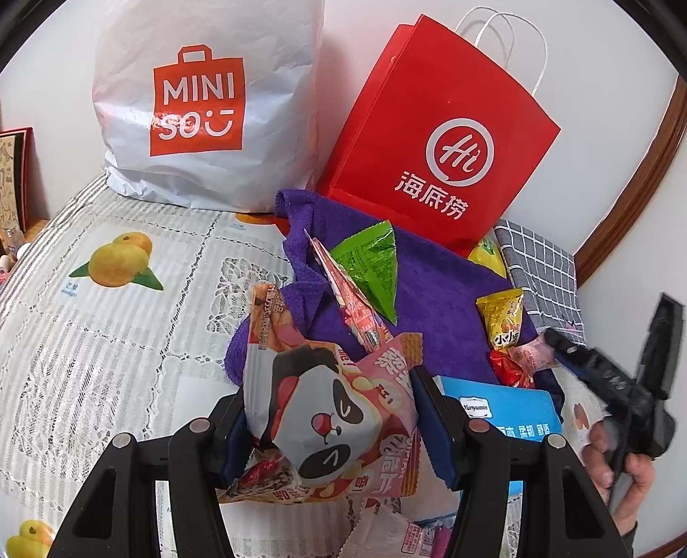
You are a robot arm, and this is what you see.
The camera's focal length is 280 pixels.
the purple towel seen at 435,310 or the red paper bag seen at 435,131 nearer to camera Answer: the red paper bag
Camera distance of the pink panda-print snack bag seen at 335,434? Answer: 0.070 m
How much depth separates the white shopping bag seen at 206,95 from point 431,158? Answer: 0.100 m
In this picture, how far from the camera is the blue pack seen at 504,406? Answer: 0.157 m
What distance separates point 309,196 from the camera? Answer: 0.281 m
